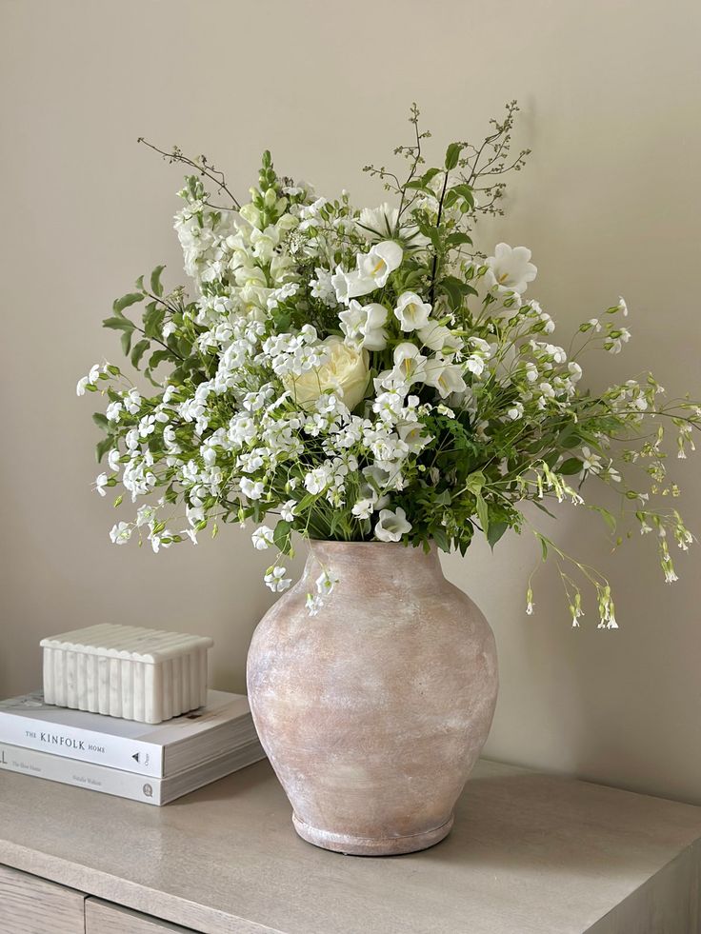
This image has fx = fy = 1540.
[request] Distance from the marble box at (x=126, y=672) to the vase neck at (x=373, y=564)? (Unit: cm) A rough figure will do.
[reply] 36 centimeters.
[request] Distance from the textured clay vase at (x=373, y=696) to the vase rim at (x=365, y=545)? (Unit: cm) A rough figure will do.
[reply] 13 centimeters.
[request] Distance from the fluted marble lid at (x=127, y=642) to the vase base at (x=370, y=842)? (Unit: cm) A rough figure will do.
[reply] 40 centimeters.
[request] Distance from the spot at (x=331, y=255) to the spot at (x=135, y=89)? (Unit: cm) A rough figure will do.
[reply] 60 centimeters.
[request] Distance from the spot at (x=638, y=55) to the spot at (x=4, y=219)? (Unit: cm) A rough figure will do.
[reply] 87 centimeters.
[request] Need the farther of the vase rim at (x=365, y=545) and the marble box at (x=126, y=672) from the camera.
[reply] The marble box.
